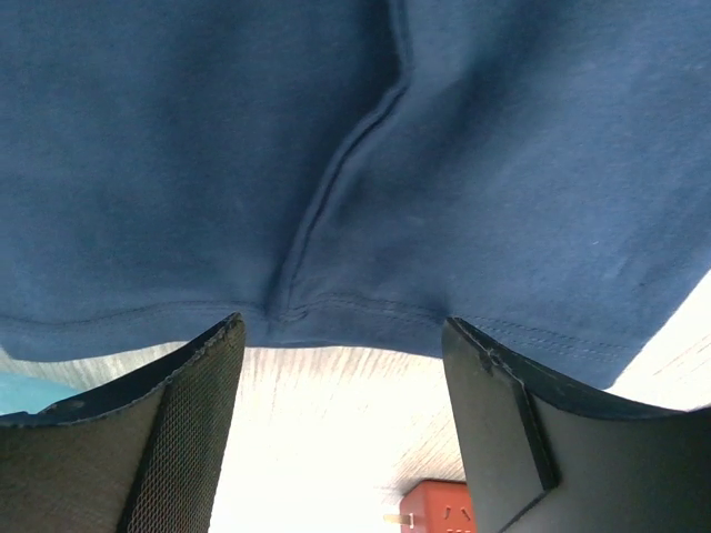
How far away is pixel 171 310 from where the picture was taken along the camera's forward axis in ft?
0.53

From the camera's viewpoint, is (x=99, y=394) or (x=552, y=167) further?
(x=552, y=167)

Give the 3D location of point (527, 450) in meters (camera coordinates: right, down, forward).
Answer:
(0.031, 0.033, 0.080)

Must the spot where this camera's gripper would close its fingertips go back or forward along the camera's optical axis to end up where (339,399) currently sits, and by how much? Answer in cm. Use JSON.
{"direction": "forward", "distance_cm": 6.8}

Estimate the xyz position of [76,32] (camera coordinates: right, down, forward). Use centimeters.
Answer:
(-6.0, -5.1, 9.3)

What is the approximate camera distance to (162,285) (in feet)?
0.49

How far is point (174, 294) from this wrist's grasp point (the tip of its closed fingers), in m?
0.06

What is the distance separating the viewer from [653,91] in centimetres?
10.0

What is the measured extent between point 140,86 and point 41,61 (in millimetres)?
21

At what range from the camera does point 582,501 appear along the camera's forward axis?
65 millimetres

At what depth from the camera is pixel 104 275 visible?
0.14 m

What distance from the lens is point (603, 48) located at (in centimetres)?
9.1

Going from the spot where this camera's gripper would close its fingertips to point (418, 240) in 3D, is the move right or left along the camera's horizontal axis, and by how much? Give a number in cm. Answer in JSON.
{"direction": "right", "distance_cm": 2.2}

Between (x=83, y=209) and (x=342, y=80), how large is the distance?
0.283 feet

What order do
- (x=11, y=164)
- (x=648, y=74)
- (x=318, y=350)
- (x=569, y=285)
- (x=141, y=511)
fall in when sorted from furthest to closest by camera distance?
1. (x=318, y=350)
2. (x=569, y=285)
3. (x=11, y=164)
4. (x=648, y=74)
5. (x=141, y=511)

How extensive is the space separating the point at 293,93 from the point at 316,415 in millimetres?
175

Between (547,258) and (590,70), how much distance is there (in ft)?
0.20

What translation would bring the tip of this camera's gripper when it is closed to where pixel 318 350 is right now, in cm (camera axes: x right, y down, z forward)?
(-1.3, 1.6, 3.6)

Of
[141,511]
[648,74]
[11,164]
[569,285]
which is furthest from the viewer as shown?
[569,285]

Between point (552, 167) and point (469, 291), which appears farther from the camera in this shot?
point (469, 291)

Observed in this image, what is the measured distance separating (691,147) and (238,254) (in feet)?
0.42

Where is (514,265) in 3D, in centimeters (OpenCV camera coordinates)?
(5.1, -0.1, 14.0)

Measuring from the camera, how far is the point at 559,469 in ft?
0.22

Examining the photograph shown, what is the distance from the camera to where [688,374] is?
0.20m

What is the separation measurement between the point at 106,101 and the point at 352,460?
0.24m

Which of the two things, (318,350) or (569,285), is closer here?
(569,285)

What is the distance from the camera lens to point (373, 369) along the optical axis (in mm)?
196
